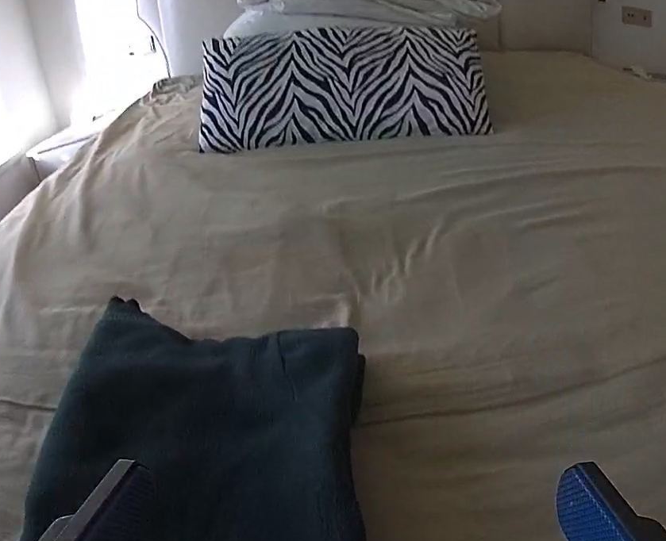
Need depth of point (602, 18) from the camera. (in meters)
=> 1.87 m or so.
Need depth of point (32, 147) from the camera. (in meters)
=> 1.90 m or so.
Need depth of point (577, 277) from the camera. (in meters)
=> 0.48 m or so.
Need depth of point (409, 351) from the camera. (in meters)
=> 0.41 m or so.
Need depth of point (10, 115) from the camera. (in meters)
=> 1.93 m or so.
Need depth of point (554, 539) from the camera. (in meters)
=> 0.24 m or so.
